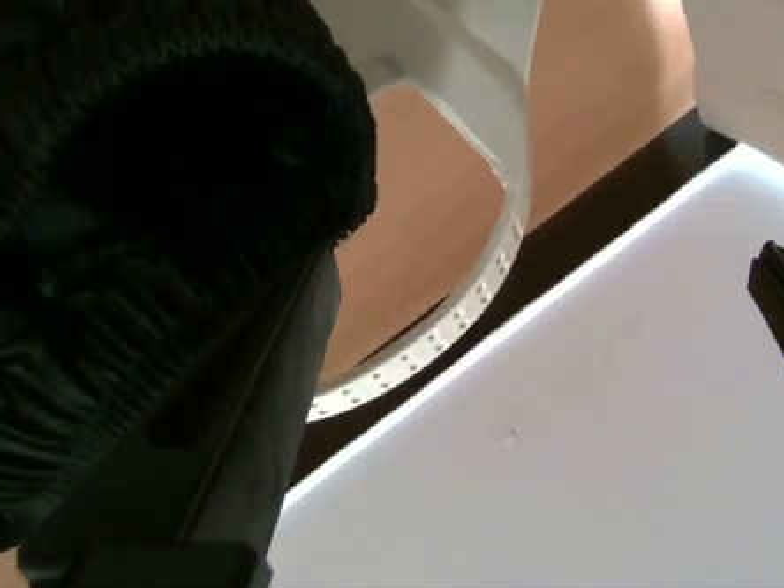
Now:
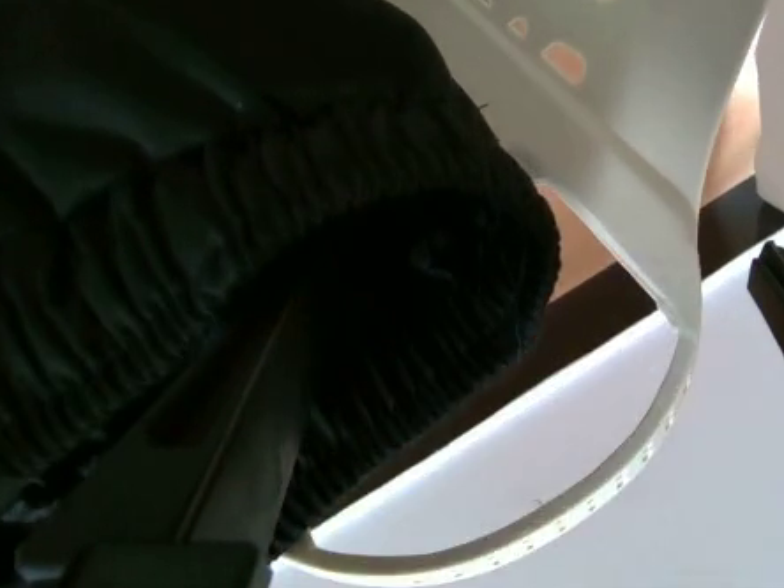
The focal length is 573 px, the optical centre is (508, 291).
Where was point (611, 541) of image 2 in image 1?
[586, 457]
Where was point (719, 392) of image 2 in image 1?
[681, 308]
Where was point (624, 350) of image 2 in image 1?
[587, 278]
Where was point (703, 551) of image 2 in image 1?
[673, 456]
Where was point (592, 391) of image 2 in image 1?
[559, 320]
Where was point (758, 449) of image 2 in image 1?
[720, 356]
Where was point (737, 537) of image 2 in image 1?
[704, 440]
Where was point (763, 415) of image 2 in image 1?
[724, 324]
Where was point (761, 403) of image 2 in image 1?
[722, 313]
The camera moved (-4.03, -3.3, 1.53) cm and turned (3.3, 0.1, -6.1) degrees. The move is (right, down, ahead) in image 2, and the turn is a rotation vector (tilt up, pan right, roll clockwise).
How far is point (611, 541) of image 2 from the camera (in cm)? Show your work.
Match in image 1: (586, 457)
Lens distortion: small
Without the rotation = (586, 457) rotated by (-3.3, -0.1, 6.1) degrees = (566, 501)
Shift in x = 566 - 611 = -45 px
Pixels from centre = 566 - 508 = 58 px
Depth = (focal length * move right - pixels from centre * move ahead) / shift = (573 * (-4.03) - 58 * 1.53) / (-45) = (-2309.19 - 88.74) / (-45) = -2397.93 / (-45) = 53.3 cm
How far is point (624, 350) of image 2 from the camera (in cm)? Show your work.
Match in image 1: (587, 278)
Lens distortion: small
Without the rotation = (587, 278) rotated by (-3.3, -0.1, 6.1) degrees = (585, 319)
Shift in x = 585 - 624 = -39 px
Pixels from centre = 585 - 508 = 77 px
Depth = (focal length * move right - pixels from centre * move ahead) / shift = (573 * (-4.03) - 77 * 1.53) / (-39) = (-2309.19 - 117.81) / (-39) = -2427 / (-39) = 62.2 cm
